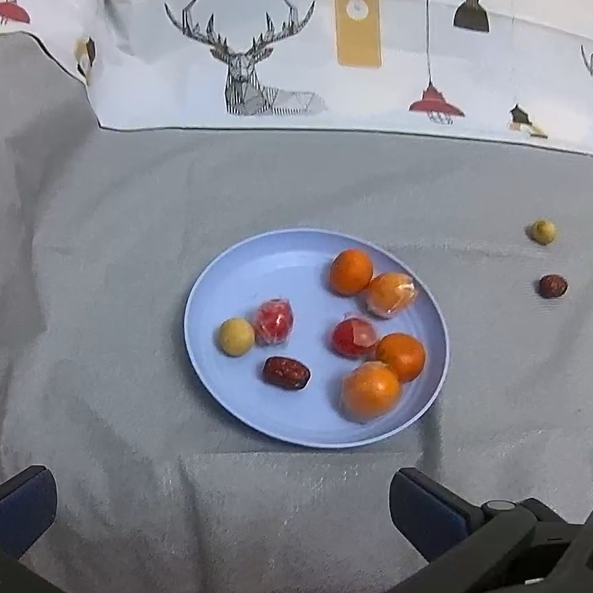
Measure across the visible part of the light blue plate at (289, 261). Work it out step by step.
True span: about 19.6 cm
Opposite edges: (189, 296), (443, 381)
Span in the image = sqrt((443 - 189)^2 + (381 - 296)^2) = 268 px
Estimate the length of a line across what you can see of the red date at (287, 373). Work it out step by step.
True span: about 3.2 cm
Opposite edges: (263, 365), (308, 380)
Span in the image = sqrt((308 - 263)^2 + (380 - 365)^2) = 47 px
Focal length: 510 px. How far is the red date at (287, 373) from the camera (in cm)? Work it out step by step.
Distance = focal length * true span / span in the image = 510 * 3.2 / 47 = 34.7 cm
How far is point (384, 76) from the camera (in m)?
0.581
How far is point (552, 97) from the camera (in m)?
0.575
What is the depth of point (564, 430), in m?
0.332
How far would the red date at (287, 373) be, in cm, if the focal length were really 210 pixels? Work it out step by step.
Distance = focal length * true span / span in the image = 210 * 3.2 / 47 = 14.3 cm
